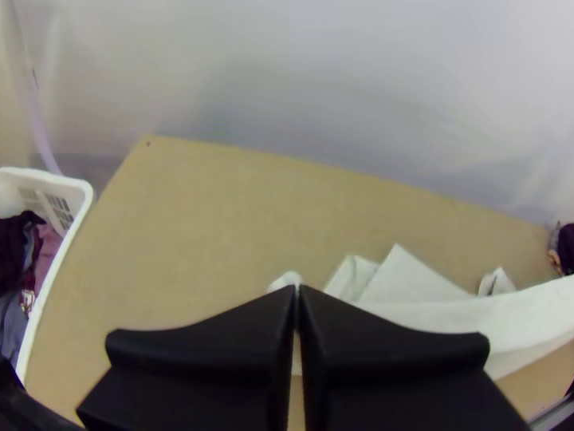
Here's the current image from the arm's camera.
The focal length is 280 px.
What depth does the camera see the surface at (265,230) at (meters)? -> 0.371 m
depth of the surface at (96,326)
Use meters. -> 0.250 m
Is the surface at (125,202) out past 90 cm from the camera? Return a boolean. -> false
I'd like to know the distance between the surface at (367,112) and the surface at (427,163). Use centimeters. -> 18.3 cm
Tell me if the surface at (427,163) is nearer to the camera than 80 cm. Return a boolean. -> true
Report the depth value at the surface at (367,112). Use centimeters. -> 47.1 cm
